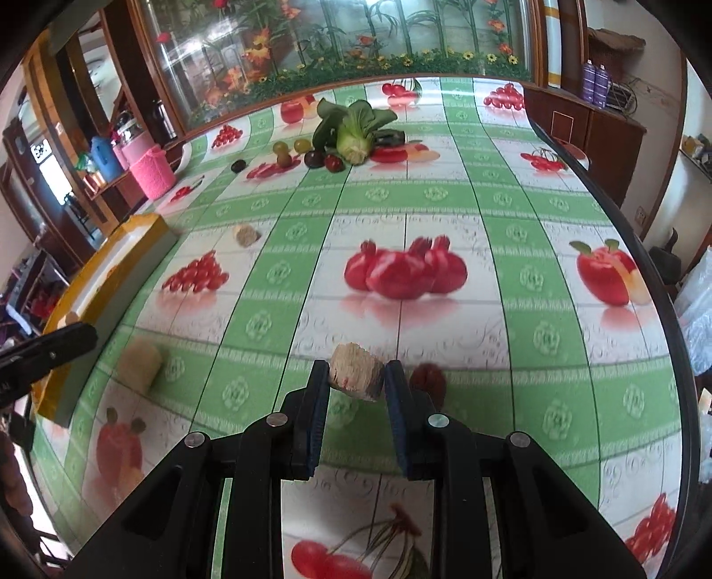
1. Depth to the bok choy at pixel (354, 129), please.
29.5 centimetres.
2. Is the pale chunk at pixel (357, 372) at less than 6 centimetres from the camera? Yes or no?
No.
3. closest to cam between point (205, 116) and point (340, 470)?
Point (340, 470).
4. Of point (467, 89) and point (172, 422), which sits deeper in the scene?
Point (467, 89).
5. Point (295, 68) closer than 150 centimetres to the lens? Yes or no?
Yes.
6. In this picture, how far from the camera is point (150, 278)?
25.8 centimetres.
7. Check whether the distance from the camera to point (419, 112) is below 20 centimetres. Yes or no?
No.
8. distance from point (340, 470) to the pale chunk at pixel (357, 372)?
5.8 centimetres.
